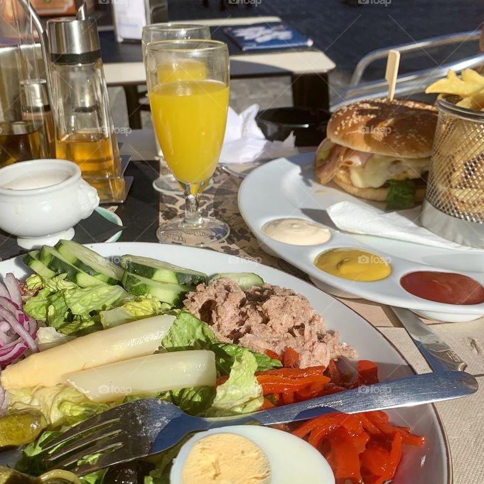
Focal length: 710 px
Give an estimate of the overall length of the stainless steel fork.
A: 5 cm B: 10 cm C: 19 cm
C
What's the z-distance of the hamburger from the camera?
A: 116 cm B: 244 cm C: 55 cm D: 512 cm
C
How wide is the hamburger, so I know how far to open the claw?
A: 6 cm B: 10 cm
B
